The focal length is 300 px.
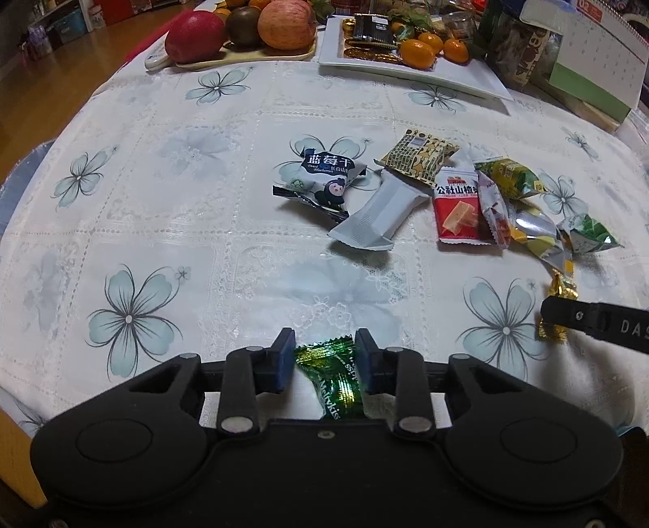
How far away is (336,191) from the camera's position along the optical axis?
193 millimetres

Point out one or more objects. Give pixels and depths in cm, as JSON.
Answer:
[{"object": "bench", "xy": [202, 202], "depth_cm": 21.1}, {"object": "green candy", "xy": [334, 382], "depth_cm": 15.0}]

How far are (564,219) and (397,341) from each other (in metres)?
0.223

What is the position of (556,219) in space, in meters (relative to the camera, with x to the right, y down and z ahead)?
(0.222, -0.044, 0.230)

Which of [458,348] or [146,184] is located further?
[146,184]

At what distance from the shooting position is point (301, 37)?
0.300 metres

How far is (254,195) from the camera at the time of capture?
0.216 metres

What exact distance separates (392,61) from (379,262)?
270mm

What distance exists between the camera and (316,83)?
0.953 feet

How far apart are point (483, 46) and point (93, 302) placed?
57.3cm

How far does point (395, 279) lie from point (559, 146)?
1.076 ft

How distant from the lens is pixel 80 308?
0.545 feet

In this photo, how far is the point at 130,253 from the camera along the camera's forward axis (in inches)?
7.41

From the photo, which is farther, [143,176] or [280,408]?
[143,176]

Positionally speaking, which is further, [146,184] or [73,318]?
[146,184]

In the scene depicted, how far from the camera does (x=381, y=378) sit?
10.3 centimetres

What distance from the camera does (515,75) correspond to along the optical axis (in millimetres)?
327

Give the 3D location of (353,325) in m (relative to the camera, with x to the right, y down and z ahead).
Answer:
(0.015, 0.036, 0.177)
